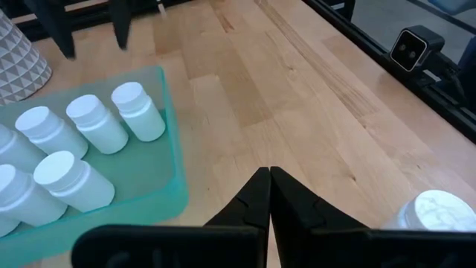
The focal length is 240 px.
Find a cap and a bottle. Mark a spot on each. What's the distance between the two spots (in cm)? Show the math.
Cap: pixel (129, 97), depth ~ 26.7 cm
Bottle: pixel (88, 112), depth ~ 26.0 cm
Gap in the image plane ~ 4.6 cm
Depth gap = 26.7 - 26.0 = 0.7 cm
Total distance = sqrt(gap in the image plane**2 + depth gap**2) = sqrt(4.6**2 + 0.7**2) = 4.7 cm
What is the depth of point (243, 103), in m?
0.342
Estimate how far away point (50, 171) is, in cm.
21.5
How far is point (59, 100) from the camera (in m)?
0.297
